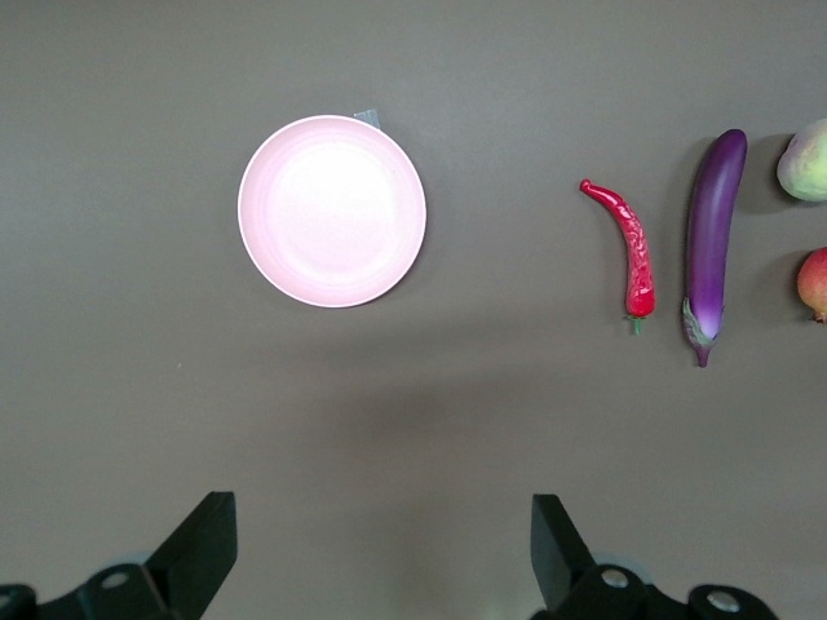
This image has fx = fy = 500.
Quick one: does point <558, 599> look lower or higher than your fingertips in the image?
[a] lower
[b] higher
a

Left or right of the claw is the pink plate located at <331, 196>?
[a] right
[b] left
b

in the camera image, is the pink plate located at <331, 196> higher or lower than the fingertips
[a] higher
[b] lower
a

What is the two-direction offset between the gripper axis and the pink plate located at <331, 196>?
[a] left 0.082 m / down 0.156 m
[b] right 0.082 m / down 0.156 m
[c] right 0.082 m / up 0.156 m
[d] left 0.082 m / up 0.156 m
d

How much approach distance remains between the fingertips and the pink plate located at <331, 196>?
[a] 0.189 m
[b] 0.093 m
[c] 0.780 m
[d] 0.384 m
d

